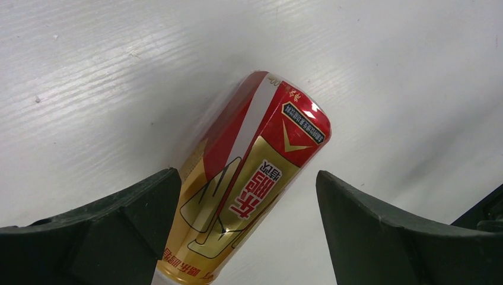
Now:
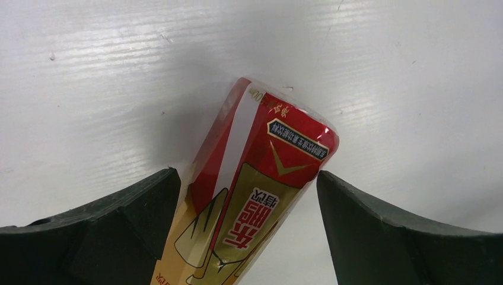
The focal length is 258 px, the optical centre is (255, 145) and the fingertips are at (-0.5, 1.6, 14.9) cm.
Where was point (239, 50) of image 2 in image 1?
[203, 48]
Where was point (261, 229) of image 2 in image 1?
[263, 200]
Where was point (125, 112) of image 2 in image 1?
[117, 133]
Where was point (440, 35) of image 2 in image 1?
out of view
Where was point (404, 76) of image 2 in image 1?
[353, 34]
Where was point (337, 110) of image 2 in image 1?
[305, 79]
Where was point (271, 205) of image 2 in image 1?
[275, 178]
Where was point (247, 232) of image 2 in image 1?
[251, 202]
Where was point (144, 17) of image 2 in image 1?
[111, 42]
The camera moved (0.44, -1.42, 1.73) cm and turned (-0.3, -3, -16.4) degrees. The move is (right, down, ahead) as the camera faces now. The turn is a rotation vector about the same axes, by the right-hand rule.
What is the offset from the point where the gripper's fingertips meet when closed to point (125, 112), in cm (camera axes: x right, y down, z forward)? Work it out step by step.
Match in image 1: (117, 133)
Lens distortion: small
Without the rotation = (117, 133) rotated by (0.3, 3, 16.4) degrees = (143, 96)
Parallax in x = 143 - 125 = 18 px
Pixels from centre = 143 - 255 = -112 px
Depth = (focal length × move right - pixels from centre × move ahead) / parallax = (258 × 0.44 - (-112) × 1.73) / 18 = (113.52 - (-193.76)) / 18 = 307.28 / 18 = 17.1 cm
Right of the camera = (x - centre x) × depth / focal length = (125 - 255) × 17.1 / 258 = -8.6 cm
Down from the camera = (y - centre y) × depth / focal length = (112 - 145) × 17.1 / 258 = -2.2 cm
Offset = (right, down, depth) - fingertips = (-8.6, -2.2, 17.1) - (-0.5, 1.6, 14.9) = (-8.1, -3.8, 2.2) cm
Between the fingers? no
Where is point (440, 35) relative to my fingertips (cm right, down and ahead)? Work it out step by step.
Match in image 1: out of view, so can't triangulate
Depth ≈ 20.5 cm
Right of the camera ≈ 14.9 cm
Down from the camera ≈ -8.9 cm
Offset = (right, down, depth) - fingertips = (14.9, -8.9, 20.5) - (-0.5, 1.6, 14.9) = (15.4, -10.5, 5.6) cm
Between the fingers? no
